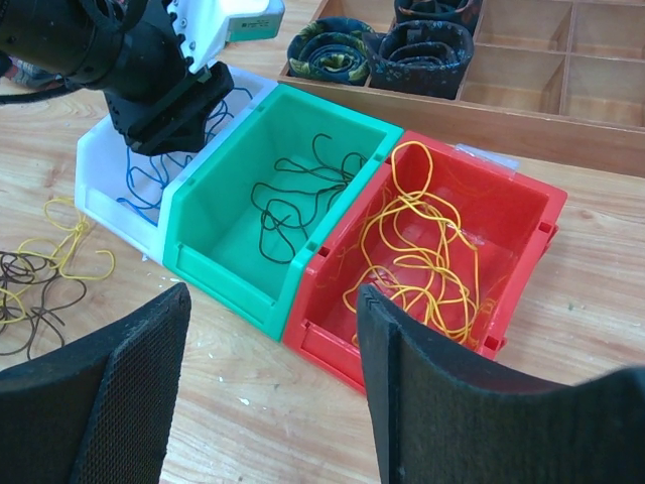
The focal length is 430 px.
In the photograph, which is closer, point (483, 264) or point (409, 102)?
point (483, 264)

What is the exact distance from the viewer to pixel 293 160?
0.420 metres

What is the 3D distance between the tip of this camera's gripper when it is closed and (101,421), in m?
0.079

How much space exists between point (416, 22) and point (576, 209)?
0.227 m

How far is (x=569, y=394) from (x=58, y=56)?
0.948 feet

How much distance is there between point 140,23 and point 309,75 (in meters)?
0.174

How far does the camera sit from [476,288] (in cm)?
34.2

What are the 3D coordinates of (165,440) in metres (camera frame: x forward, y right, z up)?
(0.114, -0.043, -0.054)

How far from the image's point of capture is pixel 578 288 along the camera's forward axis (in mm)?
344

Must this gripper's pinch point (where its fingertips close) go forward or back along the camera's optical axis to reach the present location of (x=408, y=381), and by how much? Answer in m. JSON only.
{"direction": "back", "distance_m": 0.063}

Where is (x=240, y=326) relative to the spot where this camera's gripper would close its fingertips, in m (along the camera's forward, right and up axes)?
(0.199, -0.050, -0.049)

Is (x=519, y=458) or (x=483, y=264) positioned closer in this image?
(x=519, y=458)

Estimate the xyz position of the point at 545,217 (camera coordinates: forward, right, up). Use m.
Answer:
(0.288, 0.143, 0.016)

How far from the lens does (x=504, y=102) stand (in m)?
0.446

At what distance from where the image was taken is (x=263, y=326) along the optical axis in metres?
0.309

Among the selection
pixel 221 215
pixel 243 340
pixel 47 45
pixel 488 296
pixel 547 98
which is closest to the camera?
pixel 47 45

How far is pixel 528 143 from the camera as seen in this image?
0.398m

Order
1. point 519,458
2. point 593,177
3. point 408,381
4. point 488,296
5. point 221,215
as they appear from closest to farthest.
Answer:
1. point 519,458
2. point 408,381
3. point 488,296
4. point 221,215
5. point 593,177

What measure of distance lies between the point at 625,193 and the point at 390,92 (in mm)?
218

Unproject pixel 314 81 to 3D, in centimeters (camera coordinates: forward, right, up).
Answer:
(42.0, -0.8, 15.6)

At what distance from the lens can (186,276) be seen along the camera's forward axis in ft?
1.102

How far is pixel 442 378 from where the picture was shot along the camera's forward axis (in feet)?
0.235

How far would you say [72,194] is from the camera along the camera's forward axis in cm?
43.6

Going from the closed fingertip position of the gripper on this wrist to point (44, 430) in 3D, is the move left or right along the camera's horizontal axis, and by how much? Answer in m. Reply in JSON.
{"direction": "left", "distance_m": 0.021}

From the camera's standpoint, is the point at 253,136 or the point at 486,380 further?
the point at 253,136

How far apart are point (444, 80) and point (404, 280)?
18.0cm

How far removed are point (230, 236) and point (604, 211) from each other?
1.047 ft
